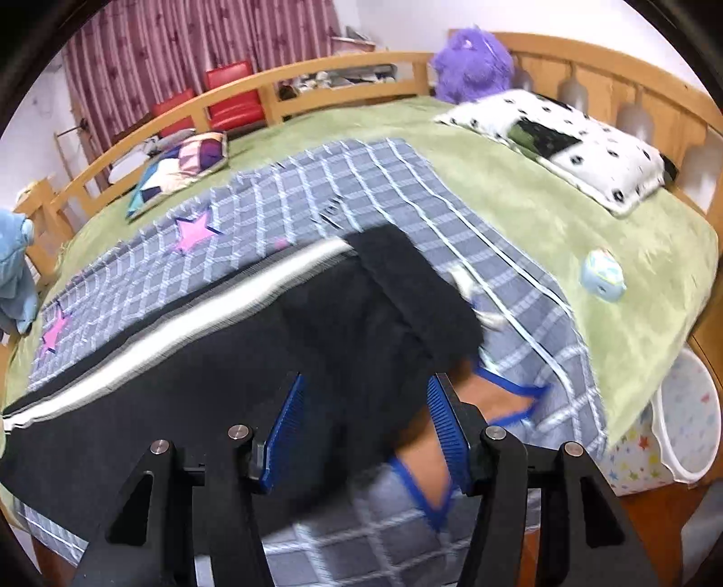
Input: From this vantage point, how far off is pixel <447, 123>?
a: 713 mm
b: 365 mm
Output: a
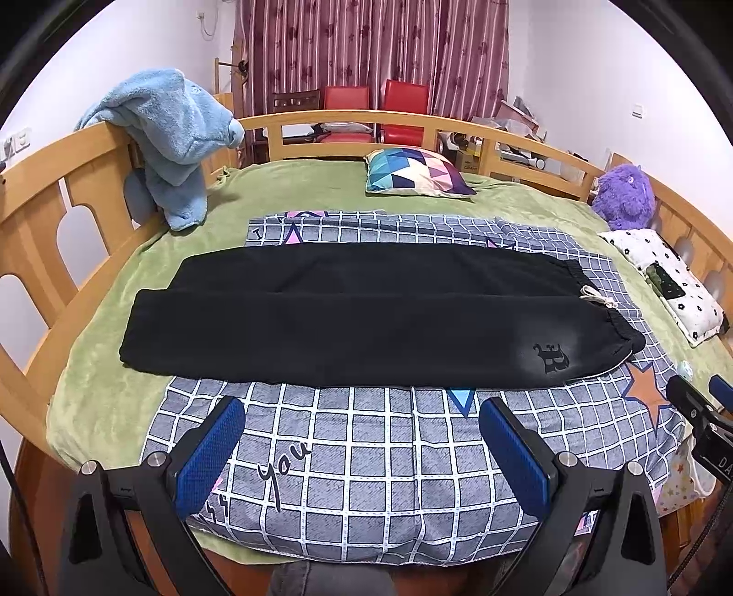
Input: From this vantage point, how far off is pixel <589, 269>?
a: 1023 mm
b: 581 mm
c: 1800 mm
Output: b
